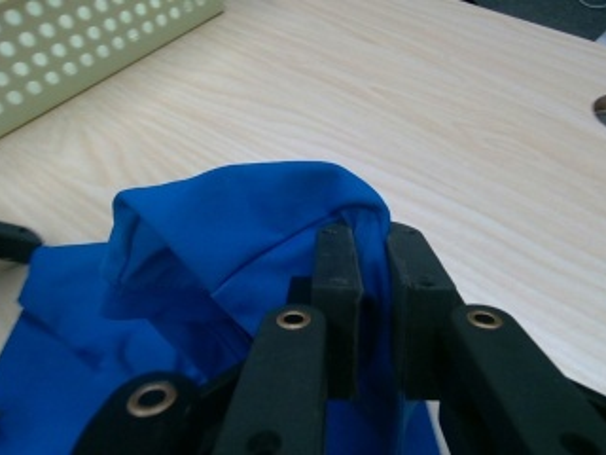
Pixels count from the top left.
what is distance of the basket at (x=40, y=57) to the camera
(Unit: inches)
Around 12.5 inches.

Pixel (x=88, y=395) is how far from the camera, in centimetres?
I'd say 20.1 centimetres.

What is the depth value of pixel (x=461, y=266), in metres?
Roughly 0.225 metres.

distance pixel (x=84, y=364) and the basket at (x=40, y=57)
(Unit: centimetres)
Just about 23.9 centimetres.

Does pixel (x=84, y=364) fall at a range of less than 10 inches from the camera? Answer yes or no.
yes

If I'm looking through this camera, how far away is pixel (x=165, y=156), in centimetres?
Around 29.8 centimetres.

